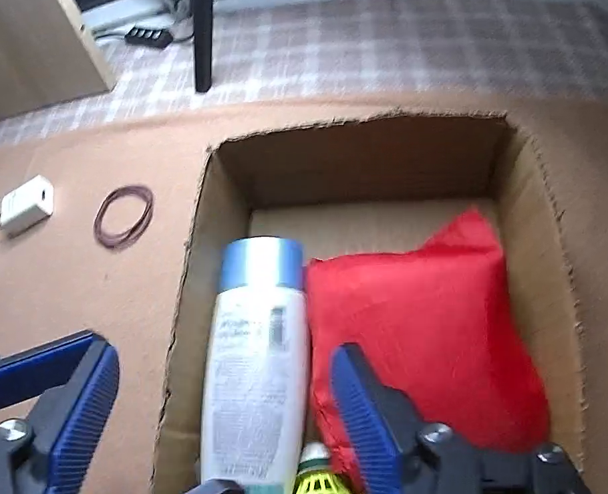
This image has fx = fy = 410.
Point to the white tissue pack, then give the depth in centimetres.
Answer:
no white tissue pack in this image
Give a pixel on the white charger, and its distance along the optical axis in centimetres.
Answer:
(28, 204), 29.1 cm
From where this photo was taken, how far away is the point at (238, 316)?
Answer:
approximately 18.8 cm
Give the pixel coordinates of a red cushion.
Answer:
(422, 334)
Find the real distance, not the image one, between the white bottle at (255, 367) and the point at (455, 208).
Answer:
approximately 14.6 cm
